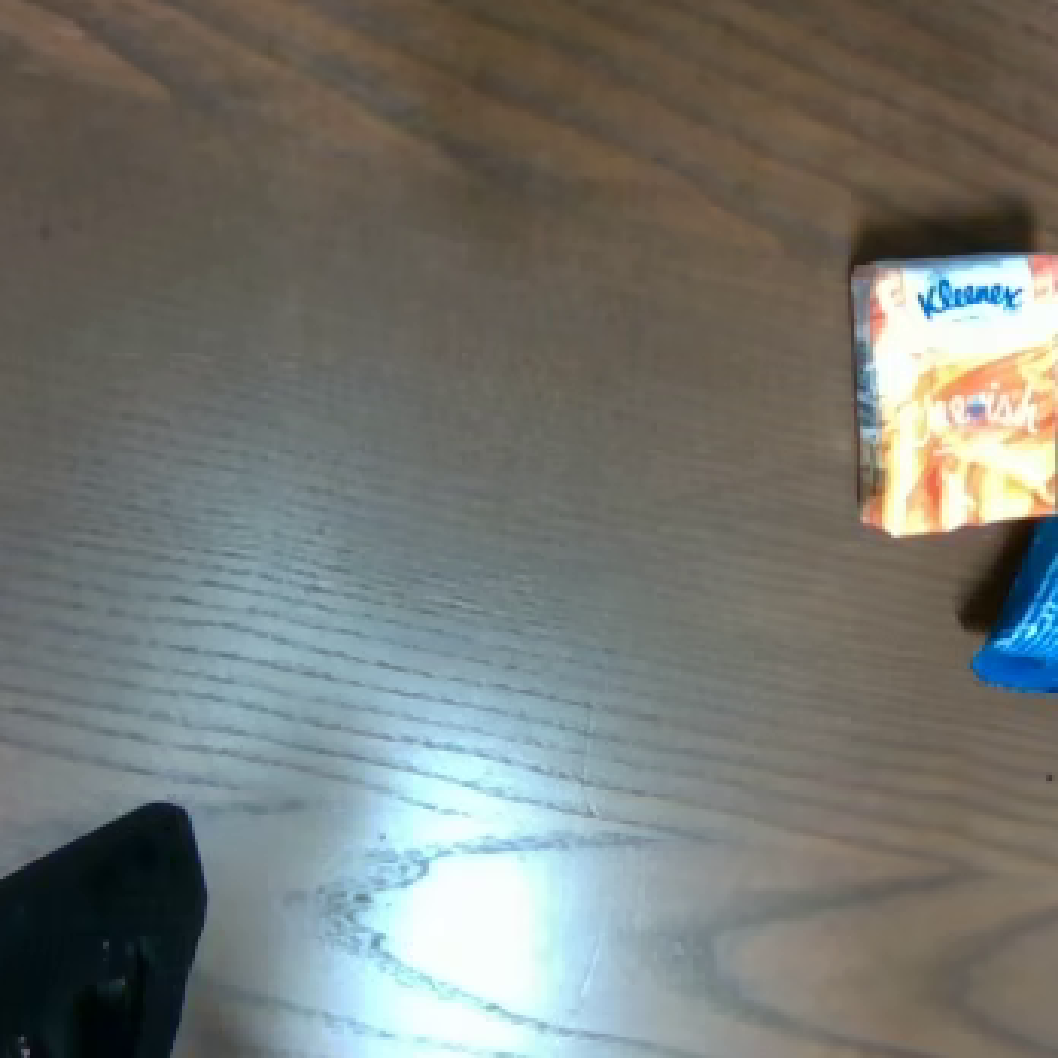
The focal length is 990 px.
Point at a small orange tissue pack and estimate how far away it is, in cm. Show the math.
Position in the image: (956, 317)
Edge pixels: (955, 260), (966, 524)
Size in pixels = sqrt((966 - 955)^2 + (524 - 260)^2) = 264 px
True size ≈ 7.2 cm
Distance from the camera = focal length * true size / size in pixels = 990 * 7.2 / 264 = 27.0 cm
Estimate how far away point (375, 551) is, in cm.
27.3
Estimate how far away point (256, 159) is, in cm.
24.6
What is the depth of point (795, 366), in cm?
28.5
